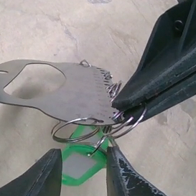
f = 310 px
1. Estimate depth: the spot at (162, 133).
Around 301 mm.
2. What depth does the camera see the spot at (125, 163) at?
119 mm.
3. Range to the spot at (45, 1)?
Roughly 337 mm from the viewpoint.
4. Quick one: depth of the spot at (120, 26)?
Approximately 365 mm.
5. Given 500 mm, is the spot at (105, 13) nearer the camera than that? Return a boolean.
true
6. From the camera's point of view, is the spot at (166, 148) or the spot at (183, 77) farther away?
The spot at (166, 148) sits farther back.
